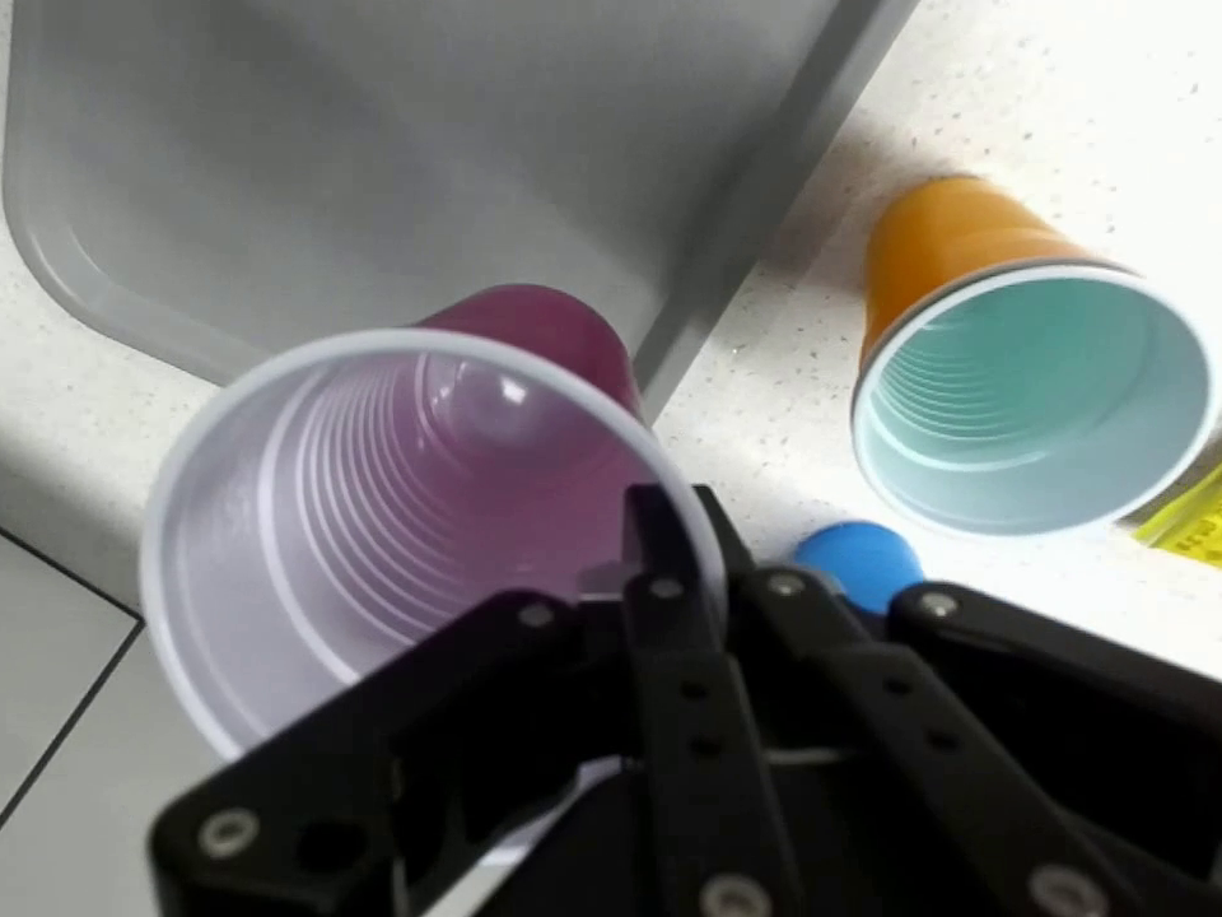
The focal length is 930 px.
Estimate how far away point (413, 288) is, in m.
0.41
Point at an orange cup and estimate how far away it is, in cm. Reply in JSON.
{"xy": [954, 236], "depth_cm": 28.8}
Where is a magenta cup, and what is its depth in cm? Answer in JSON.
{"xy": [432, 510], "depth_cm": 23.1}
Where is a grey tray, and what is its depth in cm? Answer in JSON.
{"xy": [393, 167], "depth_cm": 38.4}
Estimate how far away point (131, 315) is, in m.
0.45
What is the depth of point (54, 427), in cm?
50.6
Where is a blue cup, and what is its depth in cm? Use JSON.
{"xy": [858, 563], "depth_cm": 41.4}
